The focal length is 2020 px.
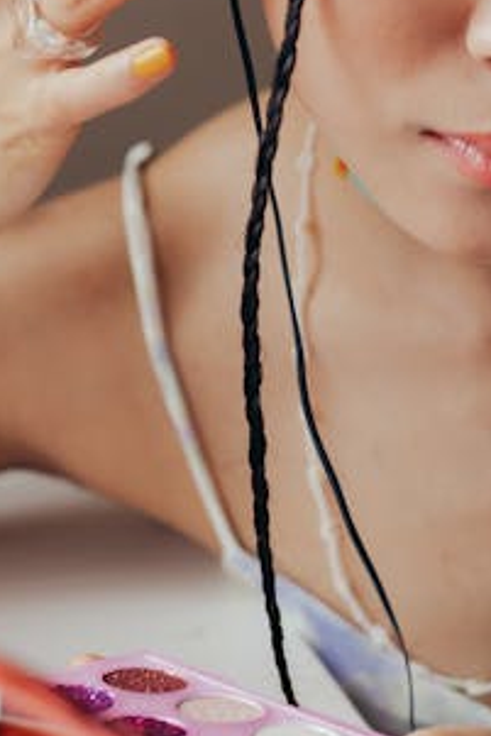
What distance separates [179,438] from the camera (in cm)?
100

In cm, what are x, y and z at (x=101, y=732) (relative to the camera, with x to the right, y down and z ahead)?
(-3, 6, 36)

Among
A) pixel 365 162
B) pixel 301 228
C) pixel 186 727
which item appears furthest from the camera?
pixel 301 228

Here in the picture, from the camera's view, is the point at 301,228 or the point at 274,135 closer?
the point at 274,135

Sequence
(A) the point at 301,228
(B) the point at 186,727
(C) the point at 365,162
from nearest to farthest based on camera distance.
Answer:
1. (B) the point at 186,727
2. (C) the point at 365,162
3. (A) the point at 301,228

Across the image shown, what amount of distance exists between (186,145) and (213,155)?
1.0 inches

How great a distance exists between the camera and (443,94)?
759 mm

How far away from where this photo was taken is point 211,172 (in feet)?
3.26

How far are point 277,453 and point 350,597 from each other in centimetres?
8

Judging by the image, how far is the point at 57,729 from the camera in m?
0.37

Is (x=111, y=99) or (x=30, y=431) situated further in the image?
(x=30, y=431)

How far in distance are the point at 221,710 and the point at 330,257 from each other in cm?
33

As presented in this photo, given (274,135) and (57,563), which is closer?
(274,135)

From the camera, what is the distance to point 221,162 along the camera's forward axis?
0.99 meters

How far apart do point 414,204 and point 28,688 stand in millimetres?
488

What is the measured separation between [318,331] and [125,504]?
0.16m

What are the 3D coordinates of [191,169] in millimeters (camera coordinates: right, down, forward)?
(-27, -98, 1001)

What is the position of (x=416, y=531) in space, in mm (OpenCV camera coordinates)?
(80, 76, 954)

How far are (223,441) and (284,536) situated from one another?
0.06 meters

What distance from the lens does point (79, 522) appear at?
3.51 feet

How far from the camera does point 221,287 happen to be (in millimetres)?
983

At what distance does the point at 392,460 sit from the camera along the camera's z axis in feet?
3.15

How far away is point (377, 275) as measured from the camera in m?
0.97
